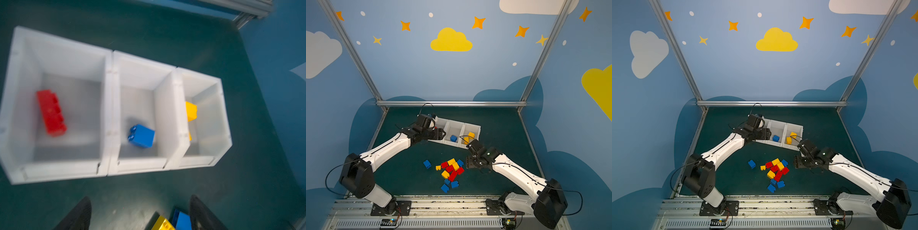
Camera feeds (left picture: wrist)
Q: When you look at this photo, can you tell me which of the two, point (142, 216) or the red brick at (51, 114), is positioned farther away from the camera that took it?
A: Point (142, 216).
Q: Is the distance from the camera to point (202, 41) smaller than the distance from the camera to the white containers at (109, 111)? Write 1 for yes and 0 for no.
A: 0
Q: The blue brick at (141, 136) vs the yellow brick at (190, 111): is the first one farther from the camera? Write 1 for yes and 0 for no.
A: 0
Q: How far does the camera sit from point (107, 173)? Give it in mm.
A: 194 mm.
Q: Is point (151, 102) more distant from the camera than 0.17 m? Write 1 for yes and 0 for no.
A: 1
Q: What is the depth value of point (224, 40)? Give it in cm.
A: 49.8 cm.
